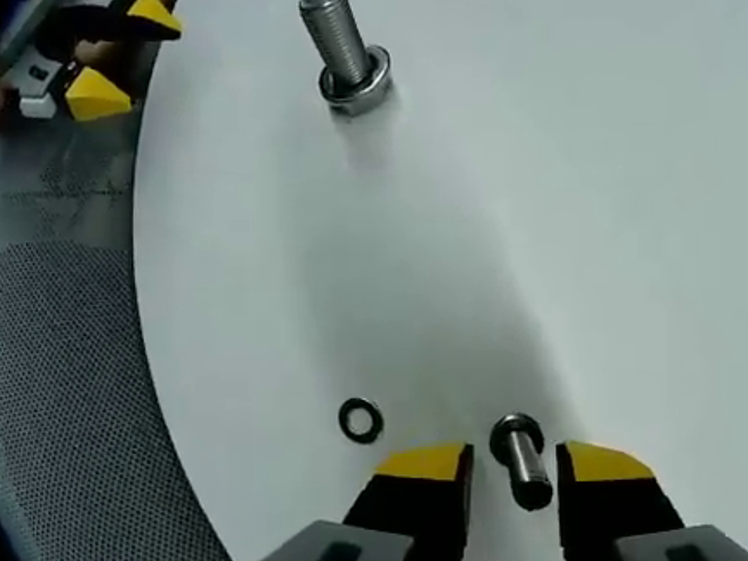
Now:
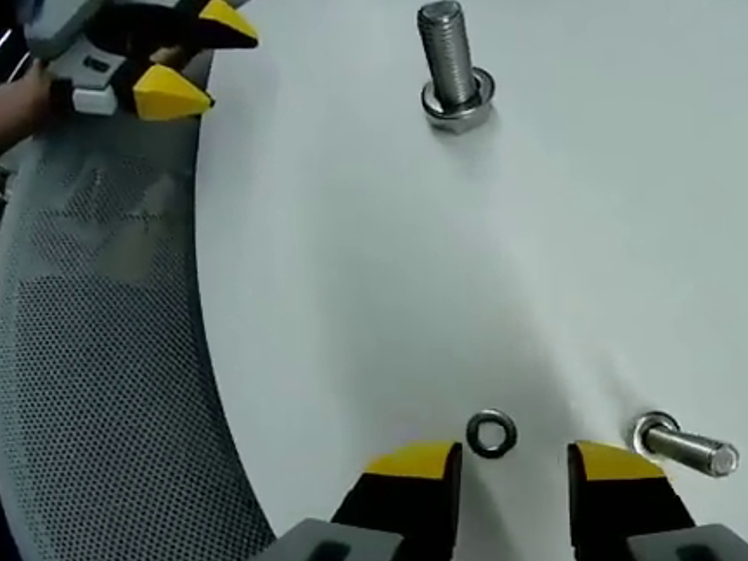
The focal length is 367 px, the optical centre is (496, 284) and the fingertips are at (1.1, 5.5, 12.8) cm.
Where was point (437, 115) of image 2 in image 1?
[330, 98]
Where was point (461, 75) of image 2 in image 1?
[352, 56]
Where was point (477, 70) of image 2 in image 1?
[375, 48]
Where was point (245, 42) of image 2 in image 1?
[170, 34]
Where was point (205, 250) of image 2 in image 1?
[141, 240]
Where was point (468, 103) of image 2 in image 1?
[362, 83]
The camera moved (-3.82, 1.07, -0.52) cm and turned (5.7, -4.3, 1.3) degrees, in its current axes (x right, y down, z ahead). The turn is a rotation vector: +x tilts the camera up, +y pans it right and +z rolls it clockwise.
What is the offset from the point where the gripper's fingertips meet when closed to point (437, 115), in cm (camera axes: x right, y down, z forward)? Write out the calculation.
Match in image 1: (330, 98)
Lens distortion: too large to triangulate
Estimated depth ≈ 16.0 cm
Right of the camera ≈ -2.8 cm
Down from the camera ≈ -8.1 cm
Offset = (right, down, depth) − fingertips = (-2.8, -8.1, 16.0) − (1.1, 5.5, 12.8) = (-3.9, -13.6, 3.2) cm
Would the fingertips close on that exact spot? no
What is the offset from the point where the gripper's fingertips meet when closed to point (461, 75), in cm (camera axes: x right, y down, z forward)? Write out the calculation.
Match in image 1: (352, 56)
Lens distortion: too large to triangulate
Estimated depth ≈ 14.5 cm
Right of the camera ≈ -1.6 cm
Down from the camera ≈ -9.4 cm
Offset = (right, down, depth) − fingertips = (-1.6, -9.4, 14.5) − (1.1, 5.5, 12.8) = (-2.7, -14.9, 1.7) cm
Would the fingertips close on that exact spot? no
